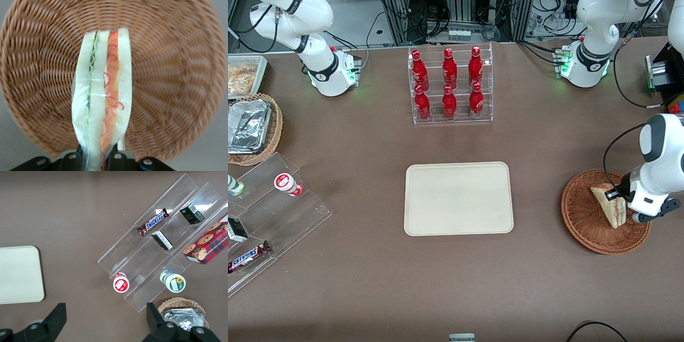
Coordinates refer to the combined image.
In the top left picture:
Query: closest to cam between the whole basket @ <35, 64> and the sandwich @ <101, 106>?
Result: the sandwich
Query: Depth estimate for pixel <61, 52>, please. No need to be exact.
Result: about 10 inches
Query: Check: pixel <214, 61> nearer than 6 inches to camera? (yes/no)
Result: no
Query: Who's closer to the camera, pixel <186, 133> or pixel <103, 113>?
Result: pixel <103, 113>
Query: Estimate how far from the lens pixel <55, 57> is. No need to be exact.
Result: about 10 inches
